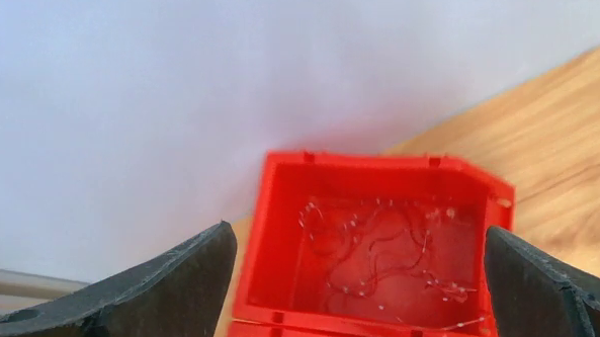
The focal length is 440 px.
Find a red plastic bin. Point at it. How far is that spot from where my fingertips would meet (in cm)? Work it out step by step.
Where the fingertips would meet: pixel (356, 235), depth ≈ 14.9 cm
Red plastic bin: pixel (363, 266), depth ≈ 35.5 cm
Ahead = object depth − fingertip depth = 35.5 − 14.9 = 20.6 cm
Right of the fingertips ≈ 0.4 cm
Down from the fingertips ≈ 4.9 cm
Straight-line distance = √(ahead² + right² + down²) = √(20.6² + 0.4² + 4.9²) = 21.2 cm
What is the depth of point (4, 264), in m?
0.317
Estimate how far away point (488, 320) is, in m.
0.282
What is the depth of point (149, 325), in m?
0.089
